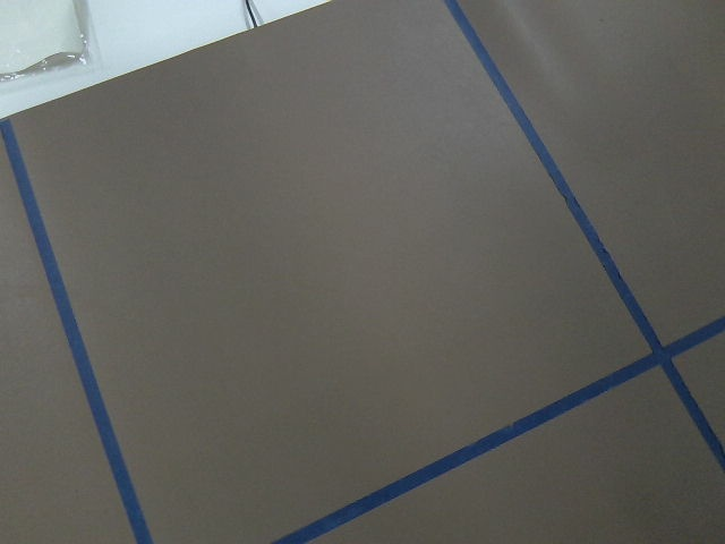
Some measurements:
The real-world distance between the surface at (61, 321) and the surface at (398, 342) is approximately 25.7 cm.
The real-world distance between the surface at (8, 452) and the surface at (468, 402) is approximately 33.6 cm.
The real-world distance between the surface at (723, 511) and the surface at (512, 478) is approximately 15.7 cm.
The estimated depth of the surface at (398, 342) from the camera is 40.6 cm.
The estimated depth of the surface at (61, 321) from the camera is 40.1 cm.
